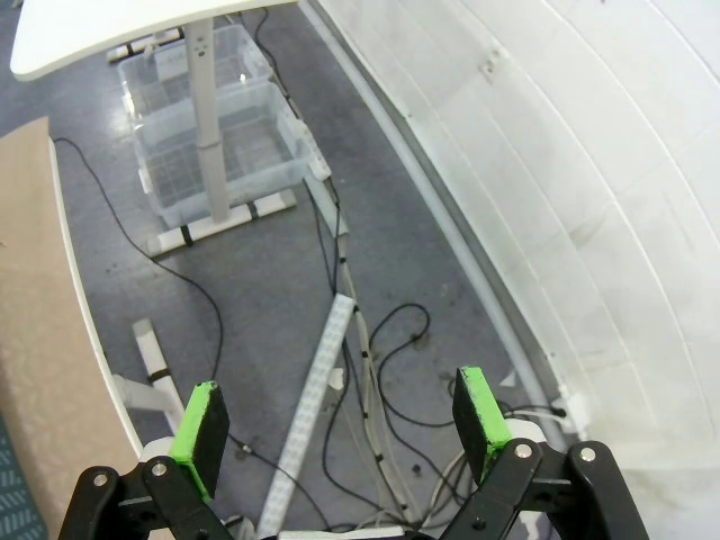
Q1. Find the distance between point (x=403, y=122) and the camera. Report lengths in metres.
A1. 1.471 m

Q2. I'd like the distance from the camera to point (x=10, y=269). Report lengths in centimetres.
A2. 28.0 cm

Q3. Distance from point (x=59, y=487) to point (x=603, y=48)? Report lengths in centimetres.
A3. 111.7 cm

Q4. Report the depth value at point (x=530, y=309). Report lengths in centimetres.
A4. 126.1 cm

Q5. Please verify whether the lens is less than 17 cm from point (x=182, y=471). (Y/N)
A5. Y

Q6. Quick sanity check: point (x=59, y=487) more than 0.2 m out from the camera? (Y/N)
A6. Y

